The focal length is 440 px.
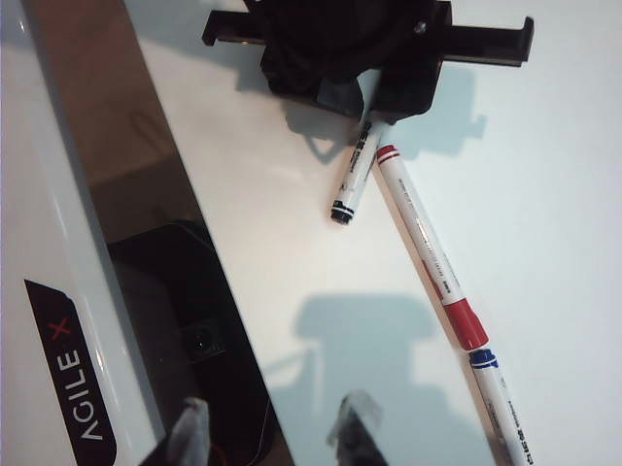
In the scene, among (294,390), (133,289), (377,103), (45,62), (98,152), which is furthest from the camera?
(98,152)

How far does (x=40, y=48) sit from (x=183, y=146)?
0.493 ft

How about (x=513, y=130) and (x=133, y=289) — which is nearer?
(x=513, y=130)

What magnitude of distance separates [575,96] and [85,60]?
128.1cm

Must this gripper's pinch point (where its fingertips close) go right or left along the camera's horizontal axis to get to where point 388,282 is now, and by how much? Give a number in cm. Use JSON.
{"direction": "right", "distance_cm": 5.8}

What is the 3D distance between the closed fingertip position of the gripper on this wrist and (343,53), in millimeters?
175

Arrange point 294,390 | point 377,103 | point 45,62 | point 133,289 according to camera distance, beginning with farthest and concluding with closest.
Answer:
1. point 133,289
2. point 45,62
3. point 294,390
4. point 377,103

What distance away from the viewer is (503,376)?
0.290 m

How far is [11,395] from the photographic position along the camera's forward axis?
0.286m

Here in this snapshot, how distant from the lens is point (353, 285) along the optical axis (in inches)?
11.78

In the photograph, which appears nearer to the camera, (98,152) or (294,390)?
(294,390)

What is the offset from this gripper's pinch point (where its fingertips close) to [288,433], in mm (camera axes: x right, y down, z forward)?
(-9, 93, 189)

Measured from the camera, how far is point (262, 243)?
0.304m

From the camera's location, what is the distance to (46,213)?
0.309 metres

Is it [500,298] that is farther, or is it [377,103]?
[500,298]

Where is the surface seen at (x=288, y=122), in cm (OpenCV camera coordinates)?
(-2.0, -7.8, 31.8)

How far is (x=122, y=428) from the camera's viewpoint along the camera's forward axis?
282mm

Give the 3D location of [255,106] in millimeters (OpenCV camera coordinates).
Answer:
(-45, -91, 320)

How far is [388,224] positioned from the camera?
306 millimetres

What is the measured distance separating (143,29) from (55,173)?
0.406ft

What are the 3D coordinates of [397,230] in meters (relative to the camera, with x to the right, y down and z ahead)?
(0.056, -0.001, 0.305)

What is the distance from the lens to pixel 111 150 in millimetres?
1183

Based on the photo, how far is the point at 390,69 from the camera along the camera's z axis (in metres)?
0.242

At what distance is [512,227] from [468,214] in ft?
0.101

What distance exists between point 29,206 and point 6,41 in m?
0.133

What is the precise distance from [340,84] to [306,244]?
0.348 ft

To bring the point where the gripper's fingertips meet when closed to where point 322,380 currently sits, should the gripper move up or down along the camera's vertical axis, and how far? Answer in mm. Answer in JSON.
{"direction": "down", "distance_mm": 60}
